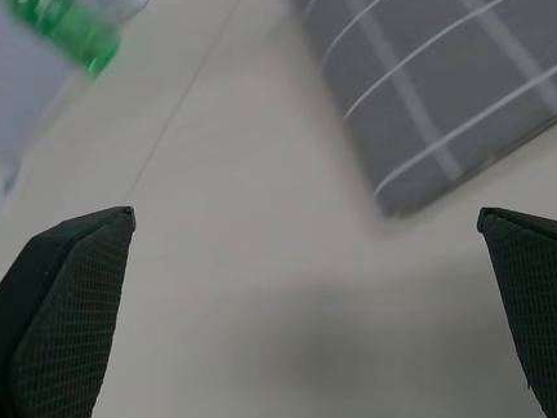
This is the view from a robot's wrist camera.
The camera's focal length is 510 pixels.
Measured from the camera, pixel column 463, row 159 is 0.15 m away.
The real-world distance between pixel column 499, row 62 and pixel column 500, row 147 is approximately 0.03 m.
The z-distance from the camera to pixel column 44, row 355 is 0.06 m.
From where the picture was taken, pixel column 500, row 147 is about 0.15 m away.
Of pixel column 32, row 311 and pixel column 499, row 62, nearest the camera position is pixel column 32, row 311.
